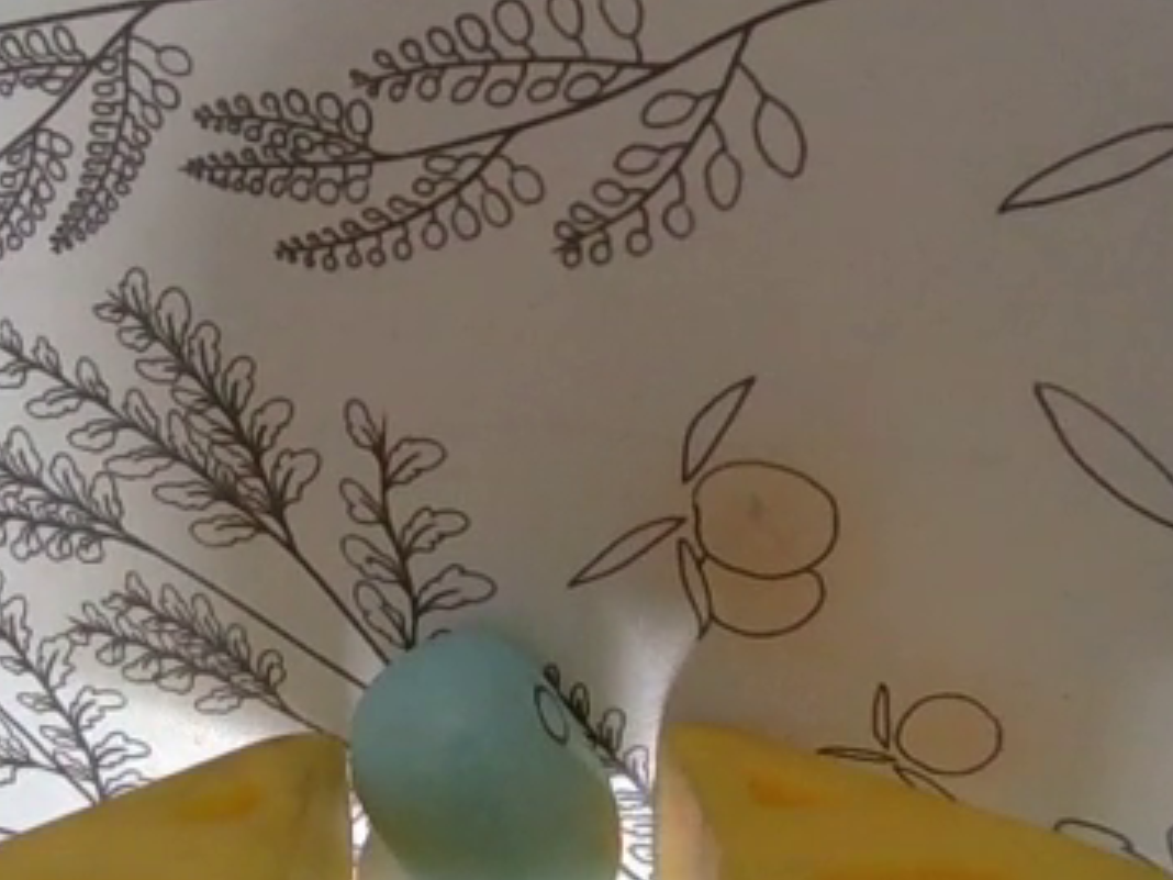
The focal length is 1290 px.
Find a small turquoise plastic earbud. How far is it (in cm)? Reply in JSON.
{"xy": [482, 786], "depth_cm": 8.7}
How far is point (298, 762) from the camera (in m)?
0.08
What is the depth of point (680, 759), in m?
0.08
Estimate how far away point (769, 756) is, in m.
0.08
